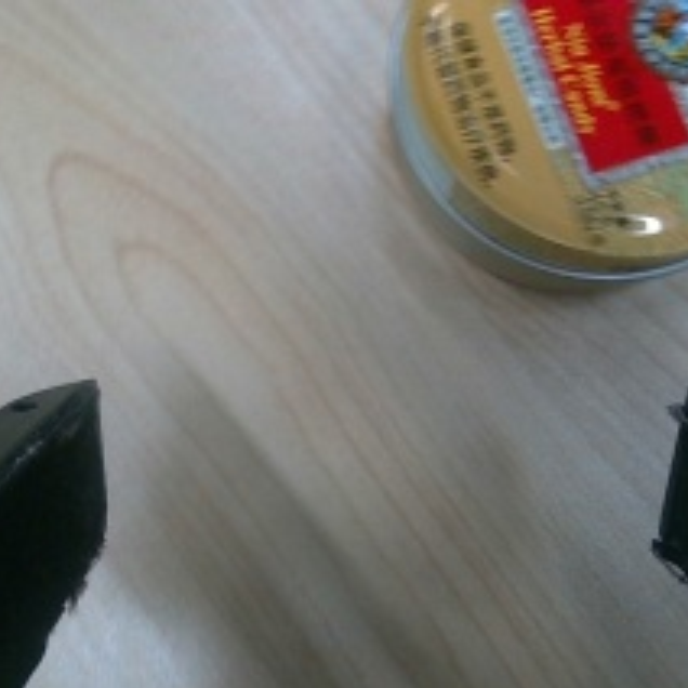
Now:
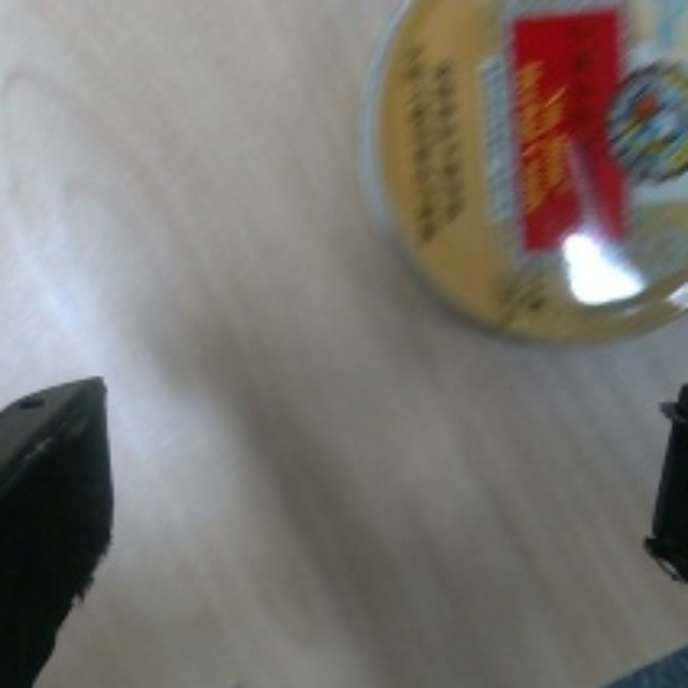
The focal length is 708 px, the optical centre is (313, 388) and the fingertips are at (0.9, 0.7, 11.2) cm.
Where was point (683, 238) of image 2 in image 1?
out of view
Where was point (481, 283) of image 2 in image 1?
[560, 208]
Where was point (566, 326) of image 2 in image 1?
[663, 237]
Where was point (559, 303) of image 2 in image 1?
[647, 213]
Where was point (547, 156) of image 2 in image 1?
[585, 82]
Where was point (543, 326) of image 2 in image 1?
[639, 240]
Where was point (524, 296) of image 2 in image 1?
[608, 213]
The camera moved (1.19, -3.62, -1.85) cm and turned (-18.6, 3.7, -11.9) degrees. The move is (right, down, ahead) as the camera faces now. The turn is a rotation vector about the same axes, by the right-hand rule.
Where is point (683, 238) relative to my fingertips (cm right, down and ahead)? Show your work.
Same point in image 1: out of view, so can't triangulate
Depth ≈ 11.8 cm
Right of the camera = (x - centre x) × depth / focal length = (683 - 313) × 11.8 / 708 = 6.2 cm
Down from the camera = (y - centre y) × depth / focal length = (238 - 388) × 11.8 / 708 = -2.5 cm
From the fingertips = (right, down, depth) - fingertips = (6.2, -2.5, 11.8) - (0.9, 0.7, 11.2) = (5.3, -3.2, 0.6) cm
Would the fingertips close on that exact spot? no
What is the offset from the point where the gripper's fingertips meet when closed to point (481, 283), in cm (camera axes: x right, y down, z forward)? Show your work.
Same point in image 1: (560, 208)
Lens distortion: small
With the camera's turn undone = (560, 208) rotated by (18.6, -3.7, 11.9) degrees = (600, 2)
Shift in y = 2 - 283 = -281 px
Pixels from centre = 2 - 388 = -386 px
Depth = (focal length × move down - pixels from centre × move ahead) / shift = (708 × (-3.62) - (-386) × (-1.85)) / (-281) = (-2562.96 - 714.1) / (-281) = -3277.06 / (-281) = 11.7 cm
Right of the camera = (x - centre x) × depth / focal length = (481 - 313) × 11.7 / 708 = 2.8 cm
Down from the camera = (y - centre y) × depth / focal length = (283 - 388) × 11.7 / 708 = -1.7 cm
From the fingertips = (right, down, depth) - fingertips = (2.8, -1.7, 11.7) - (0.9, 0.7, 11.2) = (1.9, -2.4, 0.5) cm
Would the fingertips close on that exact spot? no
